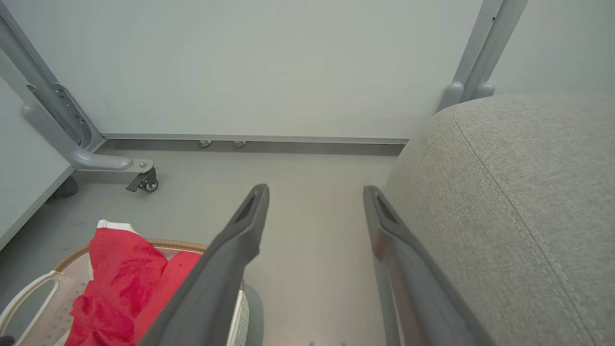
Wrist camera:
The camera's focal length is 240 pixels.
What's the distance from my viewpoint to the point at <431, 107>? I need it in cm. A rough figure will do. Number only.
56
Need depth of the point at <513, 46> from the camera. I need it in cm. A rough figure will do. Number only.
45
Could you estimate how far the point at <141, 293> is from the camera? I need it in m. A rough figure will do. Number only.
0.32
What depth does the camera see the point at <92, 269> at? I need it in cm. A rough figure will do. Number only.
35
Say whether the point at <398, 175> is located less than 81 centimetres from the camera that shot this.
Yes
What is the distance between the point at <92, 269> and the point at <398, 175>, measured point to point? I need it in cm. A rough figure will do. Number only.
49
